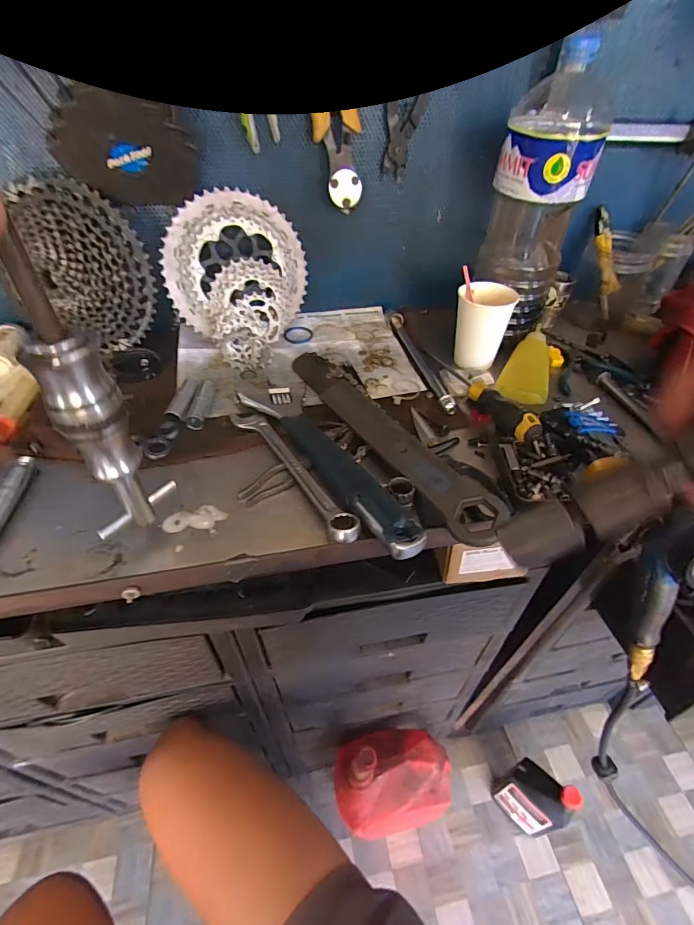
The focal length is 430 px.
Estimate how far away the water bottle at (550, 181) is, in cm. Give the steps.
Endpoints: (600, 41), (504, 334)
Real size ≈ 37.0 cm
Size in the image = sqrt((600 - 504)^2 + (334 - 41)^2) = 308 px
Distance = focal length * real size / size in the image = 430 * 37.0 / 308 = 51.7 cm
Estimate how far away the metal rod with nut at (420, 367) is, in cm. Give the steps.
Endpoints: (390, 312), (453, 413)
Real size ≈ 15.5 cm
Size in the image = sqrt((453 - 390)^2 + (413 - 312)^2) = 119 px
Distance = focal length * real size / size in the image = 430 * 15.5 / 119 = 56.0 cm
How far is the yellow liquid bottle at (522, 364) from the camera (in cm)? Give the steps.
Endpoints: (538, 327), (537, 407)
Real size ≈ 10.1 cm
Size in the image = sqrt((538 - 537)^2 + (407 - 327)^2) = 80 px
Distance = focal length * real size / size in the image = 430 * 10.1 / 80 = 54.3 cm
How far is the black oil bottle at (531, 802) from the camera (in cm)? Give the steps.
Endpoints: (509, 770), (565, 826)
Real size ≈ 15.5 cm
Size in the image = sqrt((565 - 509)^2 + (826 - 770)^2) = 79 px
Distance = focal length * real size / size in the image = 430 * 15.5 / 79 = 84.4 cm
